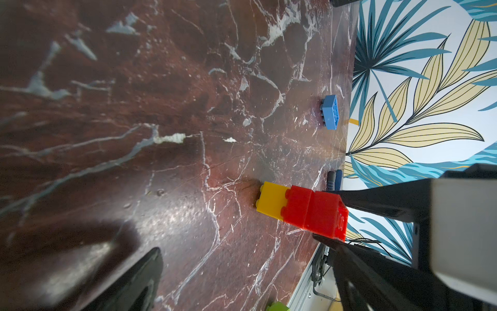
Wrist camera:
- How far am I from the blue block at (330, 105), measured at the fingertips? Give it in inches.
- 12.6 inches
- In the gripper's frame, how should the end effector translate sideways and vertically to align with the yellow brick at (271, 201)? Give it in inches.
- 0.9 inches to the right, 1.2 inches down
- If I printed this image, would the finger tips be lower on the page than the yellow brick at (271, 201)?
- yes
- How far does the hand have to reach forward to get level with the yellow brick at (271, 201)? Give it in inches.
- 2.9 inches
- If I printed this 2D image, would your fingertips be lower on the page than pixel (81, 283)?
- no
